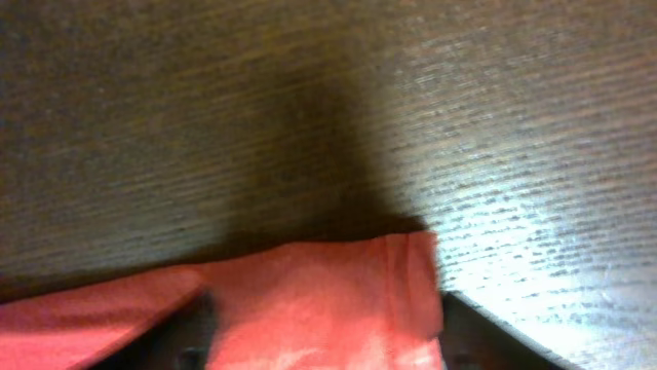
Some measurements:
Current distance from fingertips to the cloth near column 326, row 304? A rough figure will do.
5mm
